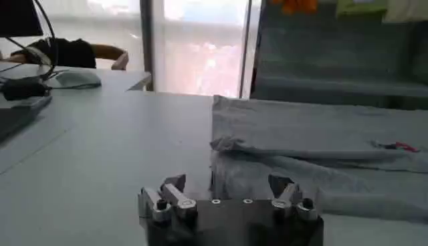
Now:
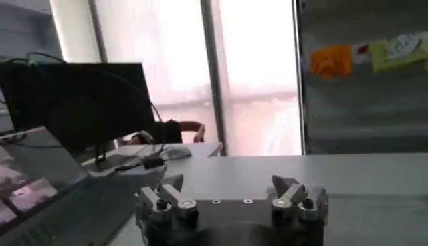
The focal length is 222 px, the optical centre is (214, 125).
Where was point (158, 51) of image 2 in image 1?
out of view
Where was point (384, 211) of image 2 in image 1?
[400, 192]
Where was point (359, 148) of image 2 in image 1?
[293, 98]
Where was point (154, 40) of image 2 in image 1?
out of view
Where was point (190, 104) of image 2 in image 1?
[110, 22]
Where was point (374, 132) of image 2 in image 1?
[319, 83]
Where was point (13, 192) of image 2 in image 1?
out of view
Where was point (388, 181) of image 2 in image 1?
[377, 143]
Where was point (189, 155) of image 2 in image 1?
[98, 85]
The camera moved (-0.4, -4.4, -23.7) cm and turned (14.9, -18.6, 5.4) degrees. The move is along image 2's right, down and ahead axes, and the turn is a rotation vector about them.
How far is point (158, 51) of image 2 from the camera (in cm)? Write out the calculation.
Same point in image 1: out of view, so can't triangulate
Depth ≈ 208.0 cm
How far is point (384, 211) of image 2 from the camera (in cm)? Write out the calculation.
Same point in image 1: (400, 192)
Lens distortion: small
Corrected for the turn = (400, 192) rotated by (-14.9, 18.6, -5.4) degrees = (647, 284)
Disparity in x = 647 - 384 = 263 px
Pixels from centre = 647 - 214 = 433 px
Depth = (focal length · move right - pixels from centre · move ahead) / disparity = (222 · (-0.4) - 433 · (-23.7)) / 263 = (-88.8 - (-10262.1)) / 263 = 10173.3 / 263 = 38.7 cm
